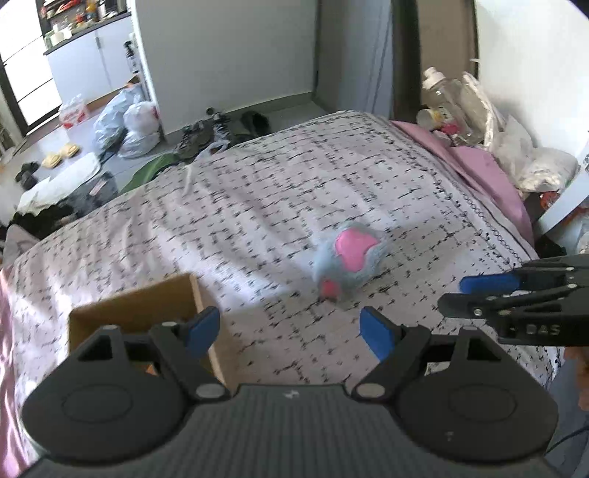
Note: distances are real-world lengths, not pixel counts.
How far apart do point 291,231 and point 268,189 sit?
99 millimetres

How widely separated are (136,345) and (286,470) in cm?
6.9

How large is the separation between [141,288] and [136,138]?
4.329 feet

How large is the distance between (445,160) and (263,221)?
0.402 m

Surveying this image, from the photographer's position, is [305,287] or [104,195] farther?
[104,195]

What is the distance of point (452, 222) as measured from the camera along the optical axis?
1.306 ft

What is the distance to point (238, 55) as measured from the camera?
1150 mm

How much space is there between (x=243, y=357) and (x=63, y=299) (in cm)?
31.8

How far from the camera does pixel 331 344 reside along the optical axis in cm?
29.5

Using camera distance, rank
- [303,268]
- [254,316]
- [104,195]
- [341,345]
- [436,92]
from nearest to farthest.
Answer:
1. [341,345]
2. [254,316]
3. [303,268]
4. [436,92]
5. [104,195]

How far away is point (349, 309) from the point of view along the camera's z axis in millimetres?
324

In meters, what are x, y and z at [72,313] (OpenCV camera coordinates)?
(-0.228, 0.071, 0.213)

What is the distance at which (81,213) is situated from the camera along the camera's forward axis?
103.8cm

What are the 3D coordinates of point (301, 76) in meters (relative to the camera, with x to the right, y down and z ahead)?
(0.066, -1.020, 1.422)

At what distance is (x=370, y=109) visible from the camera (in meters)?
1.212

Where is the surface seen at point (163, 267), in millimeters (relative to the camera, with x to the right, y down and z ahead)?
(-182, 31, 363)

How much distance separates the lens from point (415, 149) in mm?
498

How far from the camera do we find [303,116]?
1.462 meters

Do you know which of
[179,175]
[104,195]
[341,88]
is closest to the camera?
[179,175]

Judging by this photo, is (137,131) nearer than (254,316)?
No

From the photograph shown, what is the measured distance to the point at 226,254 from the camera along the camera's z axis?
0.367 m

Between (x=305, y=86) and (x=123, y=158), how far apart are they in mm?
1153

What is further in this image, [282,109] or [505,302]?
[282,109]
